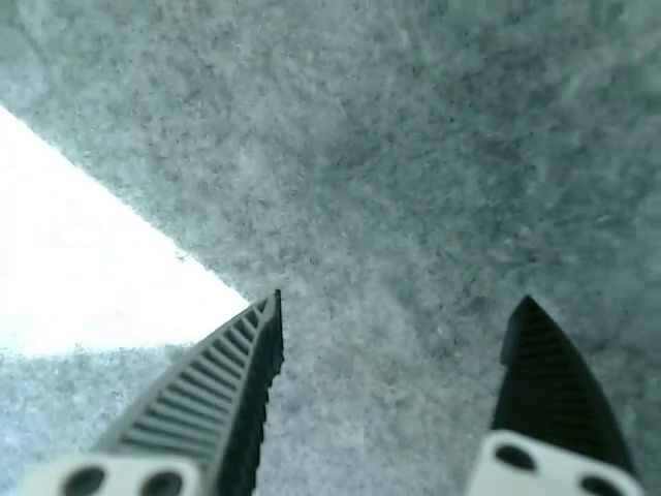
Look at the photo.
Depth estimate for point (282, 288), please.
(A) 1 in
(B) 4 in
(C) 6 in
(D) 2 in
(C) 6 in
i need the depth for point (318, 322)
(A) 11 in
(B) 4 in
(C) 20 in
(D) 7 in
(D) 7 in
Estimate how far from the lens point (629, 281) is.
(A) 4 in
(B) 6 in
(B) 6 in
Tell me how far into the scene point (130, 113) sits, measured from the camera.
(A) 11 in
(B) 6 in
(B) 6 in
